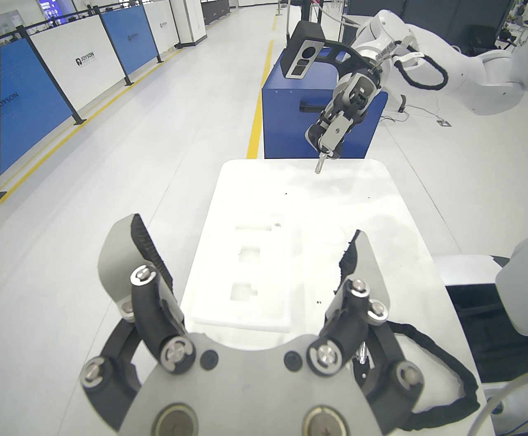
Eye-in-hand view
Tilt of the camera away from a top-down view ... 40°
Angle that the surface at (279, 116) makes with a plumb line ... 2°
